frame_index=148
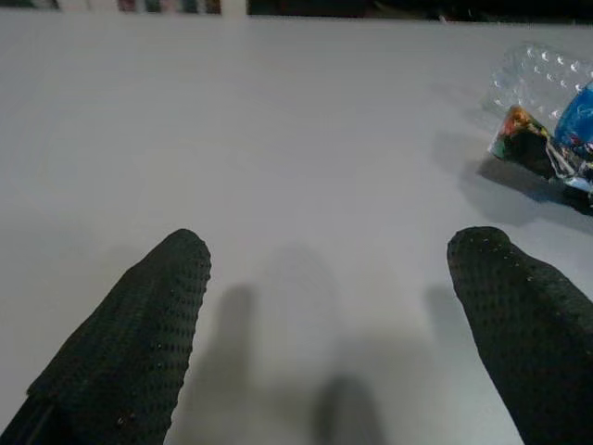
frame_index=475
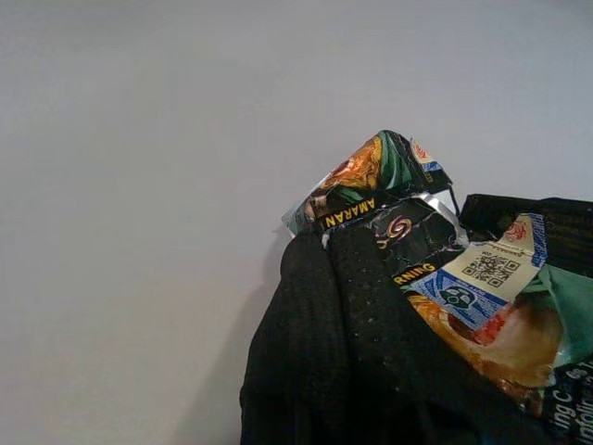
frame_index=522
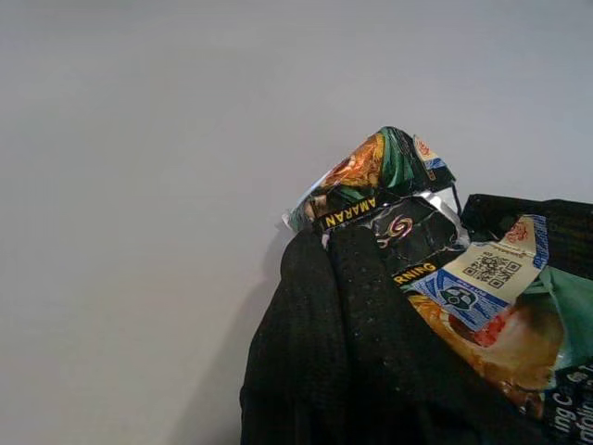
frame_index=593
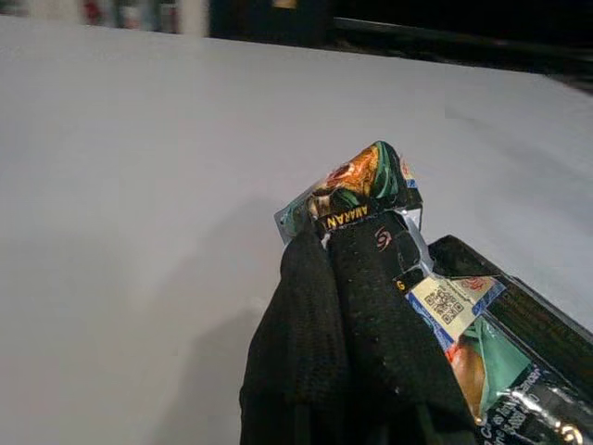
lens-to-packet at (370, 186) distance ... 4.5 inches
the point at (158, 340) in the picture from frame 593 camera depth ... 5.7 inches
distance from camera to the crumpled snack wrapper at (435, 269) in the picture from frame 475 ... 4.1 inches
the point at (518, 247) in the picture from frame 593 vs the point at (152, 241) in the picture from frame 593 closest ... the point at (152, 241) in the picture from frame 593
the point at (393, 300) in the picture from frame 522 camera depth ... 2.7 inches
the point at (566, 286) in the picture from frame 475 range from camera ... 3.3 inches
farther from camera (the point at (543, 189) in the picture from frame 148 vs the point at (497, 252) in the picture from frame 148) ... the point at (543, 189) in the picture from frame 148
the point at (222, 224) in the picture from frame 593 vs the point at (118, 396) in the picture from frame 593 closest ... the point at (118, 396) in the picture from frame 593
